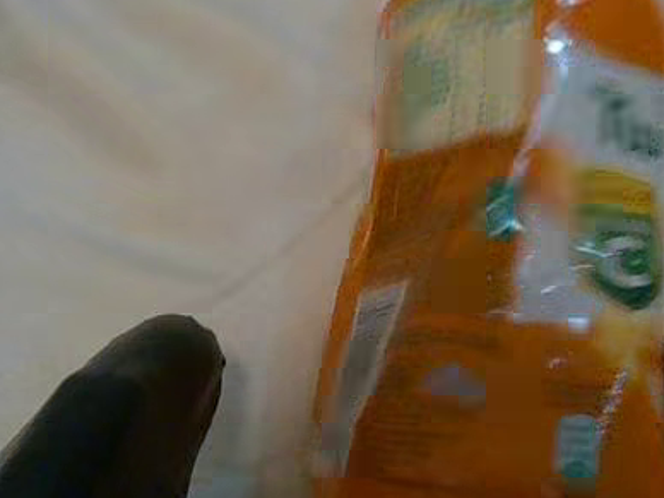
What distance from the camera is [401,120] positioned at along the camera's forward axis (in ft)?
0.342

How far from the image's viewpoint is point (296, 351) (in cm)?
12.4

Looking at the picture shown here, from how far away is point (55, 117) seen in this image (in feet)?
0.472

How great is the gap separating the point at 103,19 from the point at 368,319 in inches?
3.82

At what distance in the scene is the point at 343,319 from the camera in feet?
0.323

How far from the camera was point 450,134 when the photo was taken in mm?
97

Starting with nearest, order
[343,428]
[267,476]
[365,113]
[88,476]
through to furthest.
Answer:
[88,476], [343,428], [267,476], [365,113]

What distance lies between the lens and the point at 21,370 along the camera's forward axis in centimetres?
12.5

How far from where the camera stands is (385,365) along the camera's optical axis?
0.088 metres

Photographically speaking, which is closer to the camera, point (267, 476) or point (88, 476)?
point (88, 476)

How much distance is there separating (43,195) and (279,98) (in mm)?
49

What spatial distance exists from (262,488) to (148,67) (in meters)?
0.087

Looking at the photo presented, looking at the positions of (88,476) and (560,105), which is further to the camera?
(560,105)

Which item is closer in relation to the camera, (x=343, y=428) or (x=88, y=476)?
(x=88, y=476)

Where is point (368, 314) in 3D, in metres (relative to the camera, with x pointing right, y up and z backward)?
(0.005, -0.009, -0.094)

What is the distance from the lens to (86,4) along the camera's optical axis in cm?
15.3

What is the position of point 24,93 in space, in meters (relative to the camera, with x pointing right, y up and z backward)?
(-0.061, 0.031, -0.146)

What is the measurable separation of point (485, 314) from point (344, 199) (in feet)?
0.179

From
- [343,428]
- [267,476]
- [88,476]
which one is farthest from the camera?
[267,476]

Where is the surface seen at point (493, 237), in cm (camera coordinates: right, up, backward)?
(2.1, 0.1, -8.8)

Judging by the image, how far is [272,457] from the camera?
0.118 metres

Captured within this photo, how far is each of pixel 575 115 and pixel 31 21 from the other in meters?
0.116
